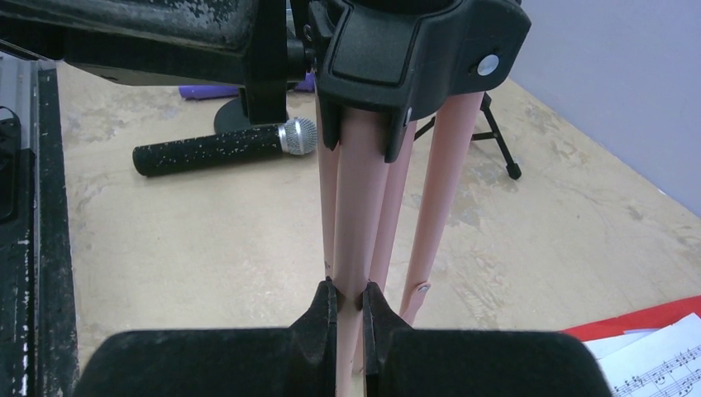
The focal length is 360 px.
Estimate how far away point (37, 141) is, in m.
0.514
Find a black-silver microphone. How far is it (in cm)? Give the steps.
Position in the image: (259, 142)
Edge pixels: (223, 133), (227, 163)
Size in pixels = sqrt((227 - 223)^2 + (163 - 133)^2) = 30 px
True size ≈ 3.9 cm
Distance from the camera = focal length * true size / size in pixels = 360 * 3.9 / 30 = 46.8 cm
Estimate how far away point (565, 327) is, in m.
0.364
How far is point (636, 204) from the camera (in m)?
0.468
